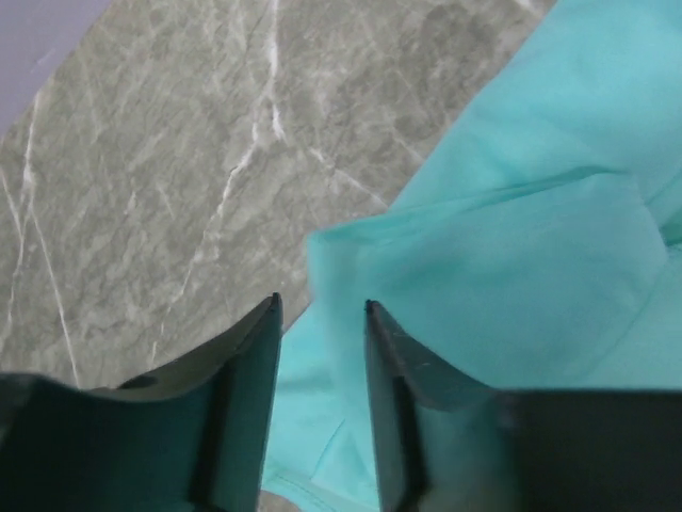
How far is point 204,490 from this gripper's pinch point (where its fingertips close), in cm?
8.3

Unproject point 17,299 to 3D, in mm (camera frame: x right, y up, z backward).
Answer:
(-262, -33, -335)

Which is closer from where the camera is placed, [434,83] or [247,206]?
[434,83]

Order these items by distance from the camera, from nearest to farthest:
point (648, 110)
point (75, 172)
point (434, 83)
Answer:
point (648, 110) < point (434, 83) < point (75, 172)

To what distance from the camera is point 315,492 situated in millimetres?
249

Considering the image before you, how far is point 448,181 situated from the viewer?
21.4 cm

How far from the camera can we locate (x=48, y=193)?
31.7cm

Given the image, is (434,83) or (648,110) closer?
(648,110)

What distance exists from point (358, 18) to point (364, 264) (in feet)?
0.456

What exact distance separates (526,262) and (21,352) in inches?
15.12

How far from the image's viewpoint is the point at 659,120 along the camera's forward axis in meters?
0.186

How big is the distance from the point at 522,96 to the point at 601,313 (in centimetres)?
10.8

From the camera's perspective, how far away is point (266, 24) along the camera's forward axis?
0.252 meters

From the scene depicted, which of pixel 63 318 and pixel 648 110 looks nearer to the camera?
pixel 648 110

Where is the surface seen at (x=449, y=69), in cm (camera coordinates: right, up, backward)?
(5.8, 10.0, -22.1)

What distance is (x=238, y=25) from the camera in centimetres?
25.8

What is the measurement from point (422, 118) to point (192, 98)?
0.496ft

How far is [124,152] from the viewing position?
0.957 ft

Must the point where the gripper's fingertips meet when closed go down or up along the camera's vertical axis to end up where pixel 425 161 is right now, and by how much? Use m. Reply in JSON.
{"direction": "up", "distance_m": 0.068}

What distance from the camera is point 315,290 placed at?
0.784 ft

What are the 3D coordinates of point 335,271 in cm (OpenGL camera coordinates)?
(-0.2, -0.7, -22.8)

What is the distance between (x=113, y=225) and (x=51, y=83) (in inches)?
4.71

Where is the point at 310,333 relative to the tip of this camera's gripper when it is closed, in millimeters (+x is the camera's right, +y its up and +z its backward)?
(-11, -26, -95)

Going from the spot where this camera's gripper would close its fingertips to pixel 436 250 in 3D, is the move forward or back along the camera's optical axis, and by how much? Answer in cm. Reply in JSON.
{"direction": "forward", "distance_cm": 5.8}

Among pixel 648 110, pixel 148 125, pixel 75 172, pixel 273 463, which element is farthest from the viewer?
pixel 75 172

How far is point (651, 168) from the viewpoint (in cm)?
18.8

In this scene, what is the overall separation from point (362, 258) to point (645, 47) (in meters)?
0.162
